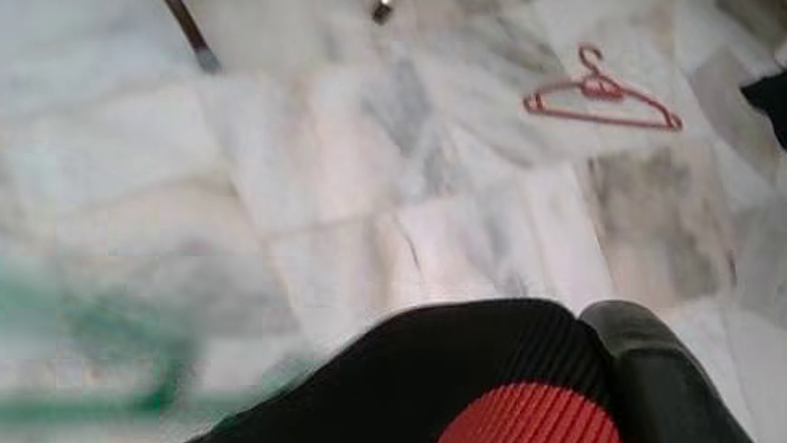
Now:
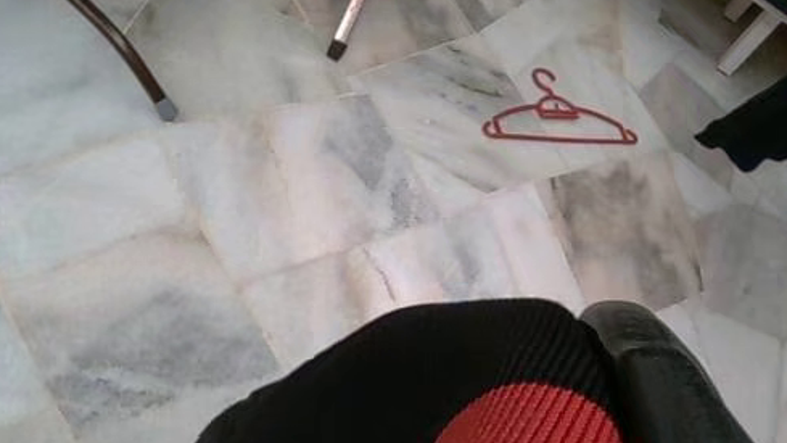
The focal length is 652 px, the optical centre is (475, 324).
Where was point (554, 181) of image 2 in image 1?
[592, 161]
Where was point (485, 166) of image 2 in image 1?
[522, 141]
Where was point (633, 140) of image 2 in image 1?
[677, 126]
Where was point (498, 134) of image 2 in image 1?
[538, 109]
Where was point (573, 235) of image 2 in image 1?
[607, 218]
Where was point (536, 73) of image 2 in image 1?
[583, 50]
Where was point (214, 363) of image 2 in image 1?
[235, 316]
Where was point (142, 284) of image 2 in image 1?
[170, 231]
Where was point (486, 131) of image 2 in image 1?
[527, 105]
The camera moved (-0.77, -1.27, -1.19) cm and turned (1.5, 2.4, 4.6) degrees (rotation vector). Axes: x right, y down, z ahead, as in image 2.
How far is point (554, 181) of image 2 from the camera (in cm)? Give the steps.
In image 1: (592, 161)
Lens distortion: small
With the camera's turn undone = (592, 161) rotated by (-1.5, -2.4, -4.6) degrees = (551, 172)
Disparity in y = 172 - 181 = -9 px, too small to triangulate
Estimated depth ≈ 119.1 cm
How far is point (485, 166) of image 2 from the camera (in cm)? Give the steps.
In image 1: (522, 141)
Lens distortion: small
With the camera's turn undone = (522, 141) rotated by (-1.5, -2.4, -4.6) degrees = (480, 158)
Disparity in y = 158 - 166 = -8 px, too small to triangulate
Estimated depth ≈ 113.7 cm
